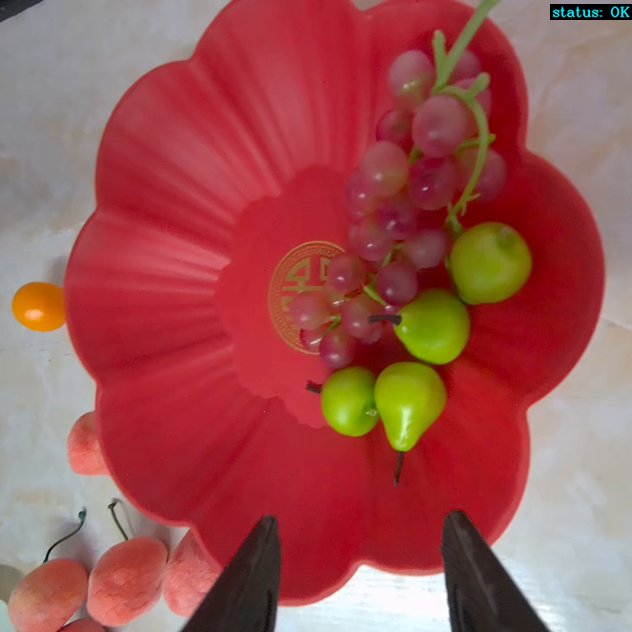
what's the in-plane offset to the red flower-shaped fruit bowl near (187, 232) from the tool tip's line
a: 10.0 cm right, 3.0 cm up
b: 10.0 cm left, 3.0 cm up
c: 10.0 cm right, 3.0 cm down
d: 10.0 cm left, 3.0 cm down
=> b: 10.0 cm left, 3.0 cm up
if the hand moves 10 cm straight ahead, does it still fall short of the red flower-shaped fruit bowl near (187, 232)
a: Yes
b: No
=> a: Yes
